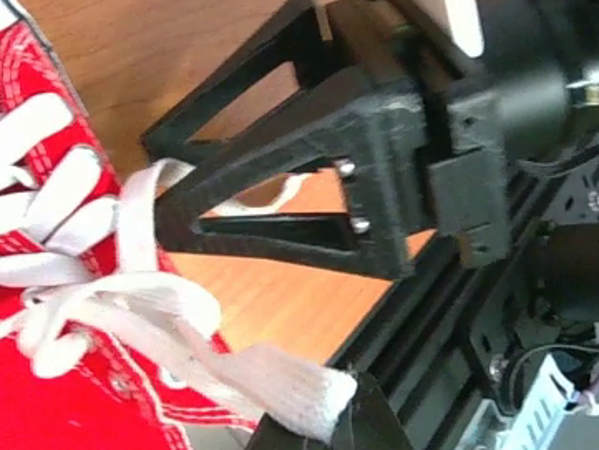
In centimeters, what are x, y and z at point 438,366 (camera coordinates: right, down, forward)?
(7.6, 7.6, 35.6)

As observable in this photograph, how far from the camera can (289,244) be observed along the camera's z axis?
19.8cm

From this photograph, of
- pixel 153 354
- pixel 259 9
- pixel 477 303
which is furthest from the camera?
pixel 477 303

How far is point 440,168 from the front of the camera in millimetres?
169

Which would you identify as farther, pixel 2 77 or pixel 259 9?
pixel 259 9

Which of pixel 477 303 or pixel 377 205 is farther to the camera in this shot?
pixel 477 303

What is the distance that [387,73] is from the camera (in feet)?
0.543

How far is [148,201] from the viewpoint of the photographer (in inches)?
6.99

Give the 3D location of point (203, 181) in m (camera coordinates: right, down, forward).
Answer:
(-0.027, -0.012, 0.182)

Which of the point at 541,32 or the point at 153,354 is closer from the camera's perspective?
the point at 153,354

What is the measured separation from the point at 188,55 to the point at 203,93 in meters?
0.052

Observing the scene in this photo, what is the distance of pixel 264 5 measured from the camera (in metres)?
0.291

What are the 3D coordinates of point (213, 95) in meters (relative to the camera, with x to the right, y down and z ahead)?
(-0.029, -0.044, 0.220)

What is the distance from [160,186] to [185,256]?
3.9 centimetres

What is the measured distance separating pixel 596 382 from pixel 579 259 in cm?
12.7

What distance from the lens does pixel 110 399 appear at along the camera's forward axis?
19.2 centimetres

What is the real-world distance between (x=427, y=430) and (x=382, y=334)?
6.0 cm

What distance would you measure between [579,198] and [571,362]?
0.119m

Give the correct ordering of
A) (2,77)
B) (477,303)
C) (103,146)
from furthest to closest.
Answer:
(477,303) → (103,146) → (2,77)

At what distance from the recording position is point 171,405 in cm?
18.0

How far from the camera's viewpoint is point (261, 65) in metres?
0.218

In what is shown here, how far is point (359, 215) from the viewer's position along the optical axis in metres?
0.186

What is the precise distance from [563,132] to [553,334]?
0.819ft
